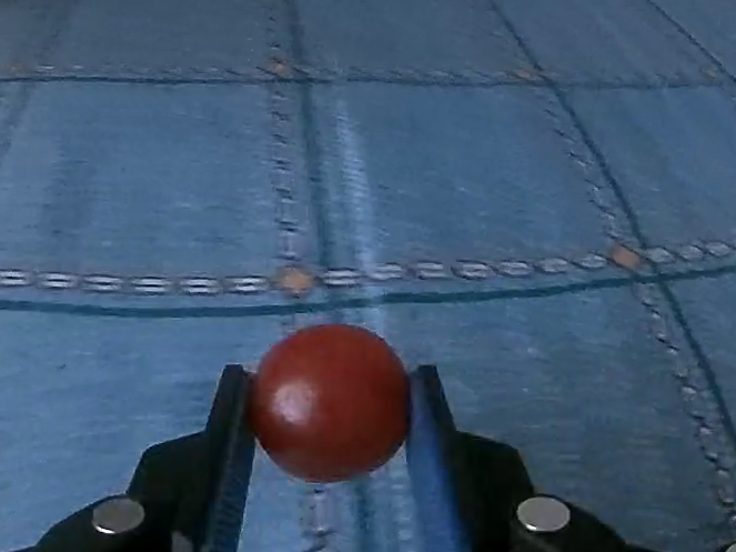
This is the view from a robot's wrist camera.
(1) With respect to the red round fruit at pixel x=329, y=393, is the blue cloth at pixel x=8, y=208 on the right or the left as seen in the photo?
Solution: left
(2) Would you say the blue cloth at pixel x=8, y=208 is farther from the viewer than the red round fruit at pixel x=329, y=393, or closer to the viewer?
Solution: farther
(3) Image-space vertical direction of the blue cloth at pixel x=8, y=208 relative to the red round fruit at pixel x=329, y=393: up or down?
Solution: up
(4) Is the red round fruit at pixel x=329, y=393 less than 6 cm wide from edge to edge? Reply YES or NO.
Solution: YES
